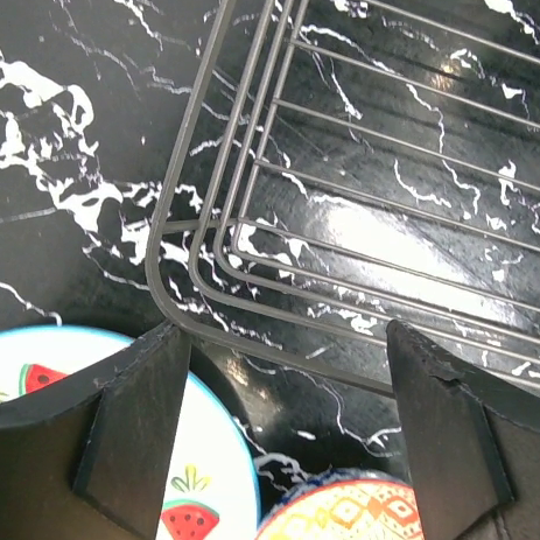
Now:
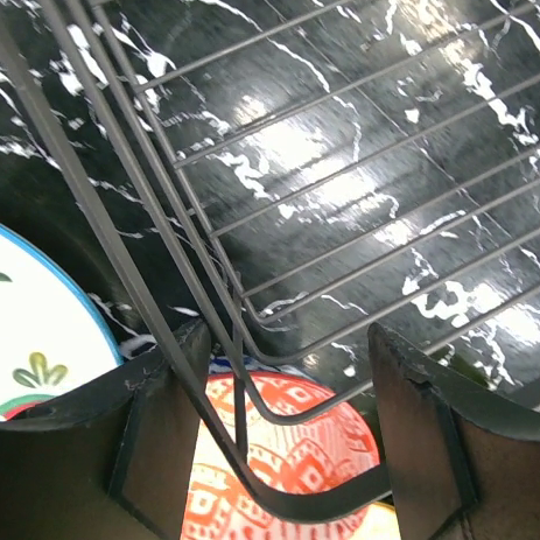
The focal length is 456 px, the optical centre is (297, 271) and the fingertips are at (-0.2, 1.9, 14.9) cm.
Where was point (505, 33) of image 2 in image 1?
out of view
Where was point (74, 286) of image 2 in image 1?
[226, 413]
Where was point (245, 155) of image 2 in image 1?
[358, 311]
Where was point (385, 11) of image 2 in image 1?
[472, 197]
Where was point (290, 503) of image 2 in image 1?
out of view
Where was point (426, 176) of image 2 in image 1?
[512, 324]
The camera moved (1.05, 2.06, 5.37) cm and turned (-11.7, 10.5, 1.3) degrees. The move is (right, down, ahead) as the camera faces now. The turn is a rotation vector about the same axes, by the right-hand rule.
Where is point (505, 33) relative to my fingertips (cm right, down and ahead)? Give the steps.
Same point in image 1: out of view, so can't triangulate
Depth ≈ 21.8 cm
Right of the camera ≈ 10.1 cm
Down from the camera ≈ -11.5 cm
Offset = (right, down, depth) − fingertips = (10.1, -11.5, 21.8) − (-0.2, 1.9, 14.9) = (10.3, -13.4, 6.9) cm
Between the fingers? no
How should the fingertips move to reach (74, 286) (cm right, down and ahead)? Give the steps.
Same point in image 1: (226, 413)
Lens distortion: small
Corrected for the turn = (226, 413) rotated by (11.7, -10.5, -1.3) degrees = (144, 322)
Disparity in x = 144 − 74 = 70 px
Pixels from centre = 144 − 297 = -153 px
Depth = (focal length × move right − pixels from centre × move ahead) ÷ disparity = (456 × 1.05 − (-153) × 5.37) ÷ 70 = (478.8 − (-821.61)) ÷ 70 = 1300.41 ÷ 70 = 18.6 cm
Right of the camera = (x − centre x) × depth ÷ focal length = (74 − 297) × 18.6 ÷ 456 = -9.1 cm
Down from the camera = (y − centre y) × depth ÷ focal length = (286 − 271) × 18.6 ÷ 456 = 0.6 cm
Offset = (right, down, depth) − fingertips = (-9.1, 0.6, 18.6) − (-0.2, 1.9, 14.9) = (-8.9, -1.3, 3.7) cm
Between the fingers? no
